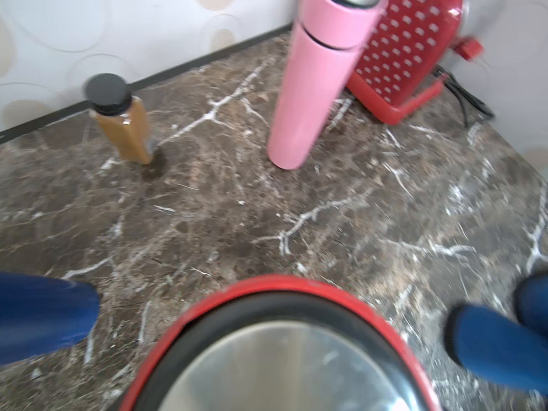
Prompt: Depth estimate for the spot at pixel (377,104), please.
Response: around 41.1 centimeters

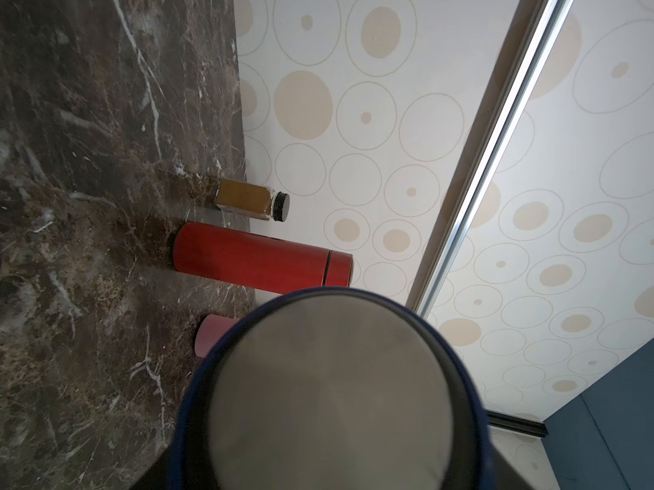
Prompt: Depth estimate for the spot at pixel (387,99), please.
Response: around 45.7 centimeters

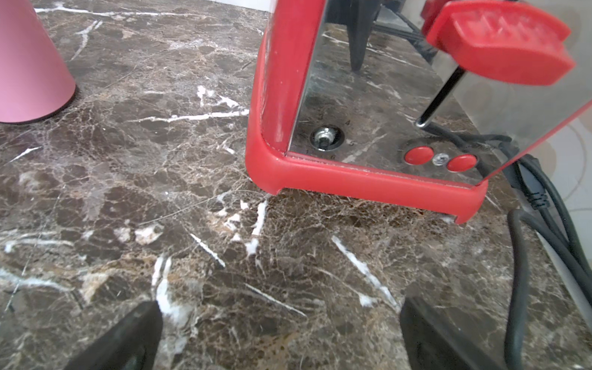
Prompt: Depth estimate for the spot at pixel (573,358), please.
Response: around 17.9 centimeters

